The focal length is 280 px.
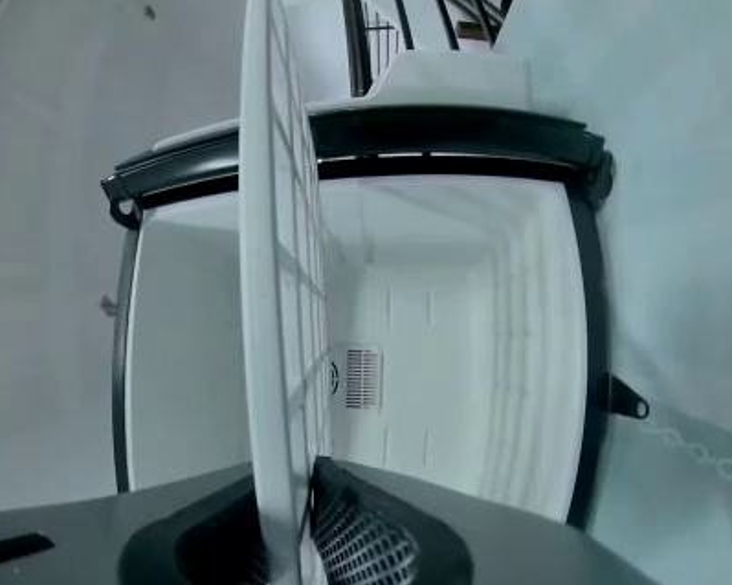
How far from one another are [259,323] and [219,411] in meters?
0.352

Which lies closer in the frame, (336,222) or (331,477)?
(331,477)

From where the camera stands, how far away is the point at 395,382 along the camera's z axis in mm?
395

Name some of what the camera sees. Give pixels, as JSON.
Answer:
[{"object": "shelf", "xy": [277, 275]}]

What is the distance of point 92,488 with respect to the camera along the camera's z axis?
932 millimetres

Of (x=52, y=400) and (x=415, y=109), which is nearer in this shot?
(x=415, y=109)

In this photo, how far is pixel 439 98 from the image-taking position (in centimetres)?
20.2

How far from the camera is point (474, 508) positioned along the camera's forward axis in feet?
0.221

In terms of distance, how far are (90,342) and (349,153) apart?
2.600 meters

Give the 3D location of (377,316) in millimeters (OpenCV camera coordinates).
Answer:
(17, 35, 411)

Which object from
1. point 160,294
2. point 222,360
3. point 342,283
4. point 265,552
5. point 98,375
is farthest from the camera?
point 98,375

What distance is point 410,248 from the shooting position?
370 millimetres

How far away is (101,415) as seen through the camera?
1.428 metres

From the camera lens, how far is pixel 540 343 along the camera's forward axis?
26.2cm

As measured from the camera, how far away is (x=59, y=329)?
4.367ft

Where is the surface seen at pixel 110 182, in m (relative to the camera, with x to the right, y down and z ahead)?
(-0.246, -0.120, 0.198)

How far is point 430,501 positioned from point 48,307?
8.778 feet

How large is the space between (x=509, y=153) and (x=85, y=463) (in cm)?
243.8
